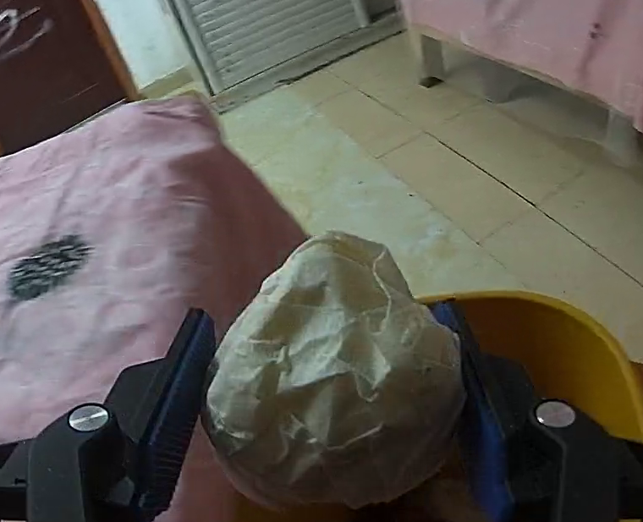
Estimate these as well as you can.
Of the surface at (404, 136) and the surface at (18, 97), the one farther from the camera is the surface at (18, 97).
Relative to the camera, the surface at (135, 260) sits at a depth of 23 cm.
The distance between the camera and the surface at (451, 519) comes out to 38 cm.
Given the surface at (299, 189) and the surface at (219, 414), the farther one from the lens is the surface at (299, 189).
